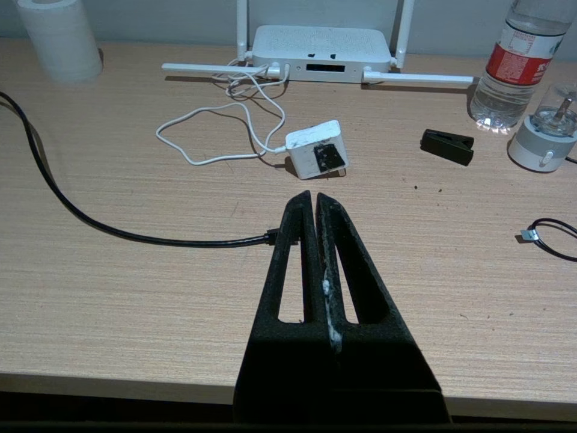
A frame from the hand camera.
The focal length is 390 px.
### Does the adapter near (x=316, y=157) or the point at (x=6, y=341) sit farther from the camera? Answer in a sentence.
When the adapter near (x=316, y=157) and the point at (x=6, y=341) are compared by camera distance, the farther is the adapter near (x=316, y=157).

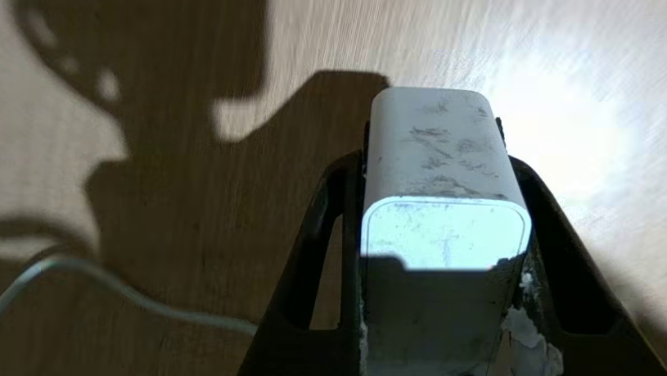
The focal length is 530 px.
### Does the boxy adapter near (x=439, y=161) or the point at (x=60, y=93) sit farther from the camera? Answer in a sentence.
When the boxy adapter near (x=439, y=161) and the point at (x=60, y=93) are compared by camera distance, the farther is the point at (x=60, y=93).

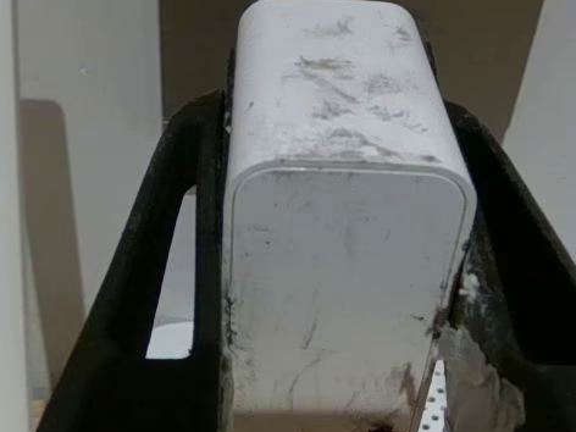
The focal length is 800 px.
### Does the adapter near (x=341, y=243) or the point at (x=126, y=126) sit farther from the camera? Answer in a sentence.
When the adapter near (x=341, y=243) and the point at (x=126, y=126) are compared by camera distance, the farther is the point at (x=126, y=126).

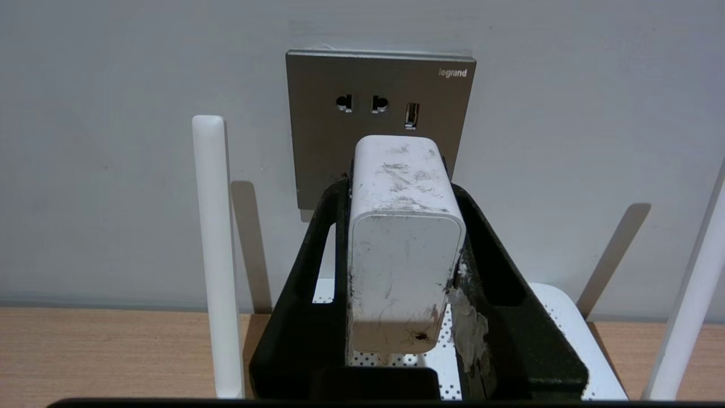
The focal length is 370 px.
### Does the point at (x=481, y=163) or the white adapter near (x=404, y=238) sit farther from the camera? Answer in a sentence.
When the point at (x=481, y=163) and the white adapter near (x=404, y=238) are compared by camera distance, the farther is the point at (x=481, y=163).

